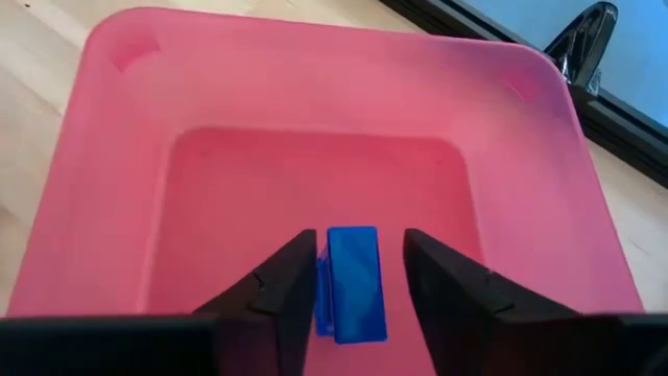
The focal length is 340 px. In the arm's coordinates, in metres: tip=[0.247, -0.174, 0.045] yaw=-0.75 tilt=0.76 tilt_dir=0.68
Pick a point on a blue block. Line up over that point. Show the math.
Blue block: at (355, 282)
Where the gripper would land: (365, 243)
Gap right in the image ≈ -0.004 m
Gap up in the image ≈ -0.012 m
Image right, in the arm's axes = (cos(yaw), sin(yaw)) = (cos(-0.75), sin(-0.75)) = (0.732, -0.682)
Image up, in the arm's axes = (-sin(yaw), cos(yaw)) = (0.682, 0.732)
Move = gap right × image right + gap up × image up = -0.004 × (0.732, -0.682) + (-0.012) × (0.682, 0.732) = (-0.011, -0.006) m
Target = tip + move = (0.247, -0.174) + (-0.011, -0.006) = (0.236, -0.180) m
Length of the move = √((-0.011)² + (-0.006)²) = 0.013 m
Lined up already (within 0.02 m)? 0.013 < 0.02, so yes
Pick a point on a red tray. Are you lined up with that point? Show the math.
Red tray: at (115, 166)
Where the gripper would land: (365, 243)
Gap right in the image ≈ -0.091 m
Gap up in the image ≈ 0.032 m
Image right, in the arm's axes = (cos(yaw), sin(yaw)) = (cos(-0.75), sin(-0.75)) = (0.732, -0.682)
Image up, in the arm's axes = (-sin(yaw), cos(yaw)) = (0.682, 0.732)
Move = gap right × image right + gap up × image up = -0.091 × (0.732, -0.682) + 0.032 × (0.682, 0.732) = (-0.045, 0.085) m
Target = tip + move = (0.247, -0.174) + (-0.045, 0.085) = (0.202, -0.089) m
Length of the move = √((-0.045)² + 0.085²) = 0.096 m
Lined up (within 0.02 m)? 0.096 ≥ 0.02, so no
